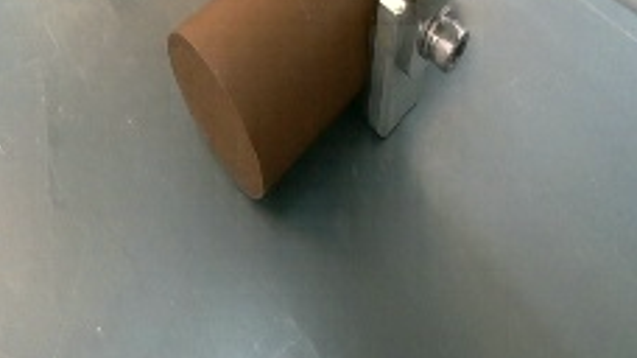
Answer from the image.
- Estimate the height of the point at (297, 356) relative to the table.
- ~0.0 cm
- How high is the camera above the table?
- ~11.3 cm
